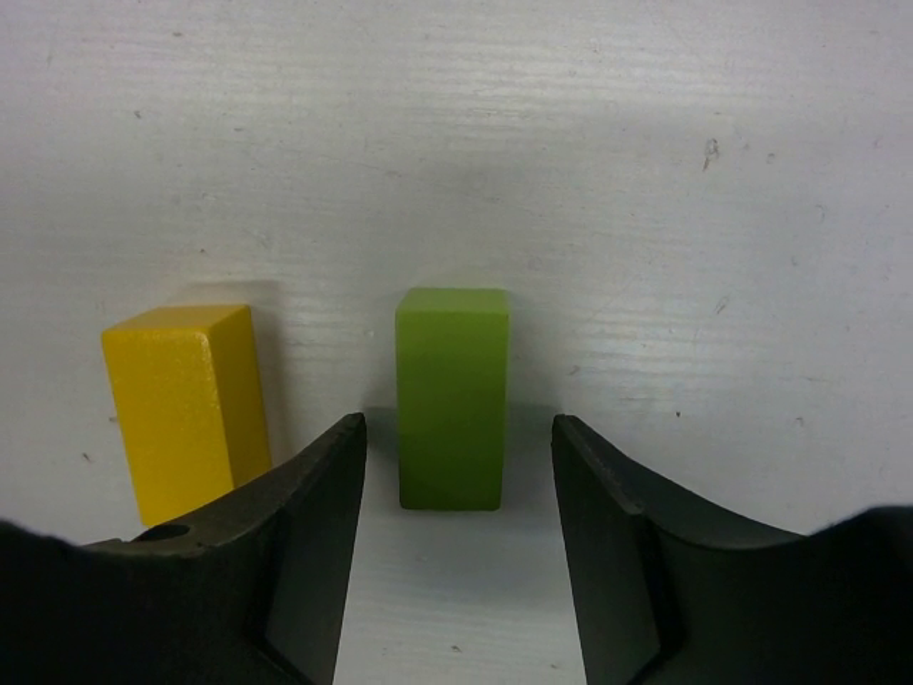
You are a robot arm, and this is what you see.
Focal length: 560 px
Operator: Pushing the short yellow block at (181, 363) away from the green block at (451, 331): left or right, camera view?
Robot: left
Operator: Hit the short yellow block at (181, 363) sideways toward the farthest side edge of the frame. Which way is that, right or left?
Robot: right
